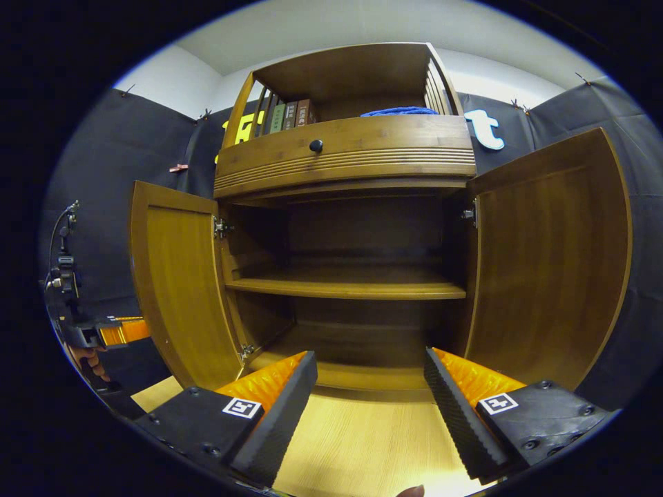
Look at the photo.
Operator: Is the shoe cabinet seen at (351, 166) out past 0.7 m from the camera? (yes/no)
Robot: No
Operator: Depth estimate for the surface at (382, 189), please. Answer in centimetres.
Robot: Approximately 39 cm
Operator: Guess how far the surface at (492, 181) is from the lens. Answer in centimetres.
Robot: Approximately 24 cm
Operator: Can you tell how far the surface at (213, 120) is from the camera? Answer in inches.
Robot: Approximately 34 in
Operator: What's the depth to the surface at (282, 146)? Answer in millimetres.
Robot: Approximately 393 mm
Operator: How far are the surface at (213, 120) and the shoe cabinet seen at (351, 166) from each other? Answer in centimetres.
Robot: Approximately 106 cm
